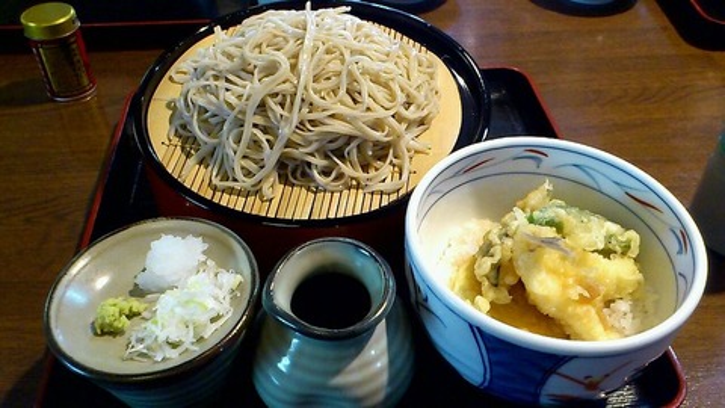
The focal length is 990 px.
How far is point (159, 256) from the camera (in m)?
0.519
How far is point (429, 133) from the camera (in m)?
0.648
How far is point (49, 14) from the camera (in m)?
0.735
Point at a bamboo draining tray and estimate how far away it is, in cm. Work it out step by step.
Position in the image: (298, 194)
Endpoints: (159, 157), (452, 148)
Size in the image = sqrt((452 - 159)**2 + (157 - 148)**2) = 293 px
Actual size ~ 18.0 cm
Distance = focal length * actual size / size in the image = 990 * 18.0 / 293 = 60.8 cm
